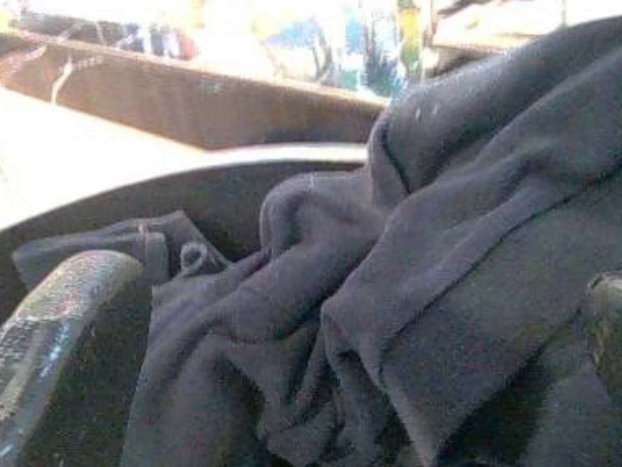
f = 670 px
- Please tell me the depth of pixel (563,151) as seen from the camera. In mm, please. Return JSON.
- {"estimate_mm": 154}
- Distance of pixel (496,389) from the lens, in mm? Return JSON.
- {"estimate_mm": 138}
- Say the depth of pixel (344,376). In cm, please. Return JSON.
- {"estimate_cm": 18.4}
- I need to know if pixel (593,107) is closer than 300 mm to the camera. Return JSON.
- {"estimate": true}
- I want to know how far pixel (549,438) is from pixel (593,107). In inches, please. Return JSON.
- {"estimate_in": 3.2}
